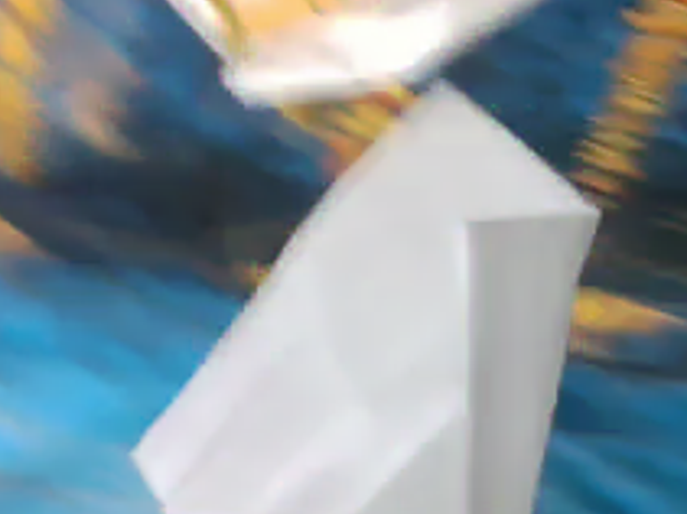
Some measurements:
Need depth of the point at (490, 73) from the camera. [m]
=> It's 0.577 meters away.
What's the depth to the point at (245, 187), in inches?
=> Maybe 23.4 inches.
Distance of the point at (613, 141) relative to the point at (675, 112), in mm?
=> I'd say 28 millimeters.
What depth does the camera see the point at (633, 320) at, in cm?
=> The point at (633, 320) sits about 67.7 centimeters away.
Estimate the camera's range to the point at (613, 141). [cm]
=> Depth: 60.9 centimeters.
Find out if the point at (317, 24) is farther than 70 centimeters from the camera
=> no
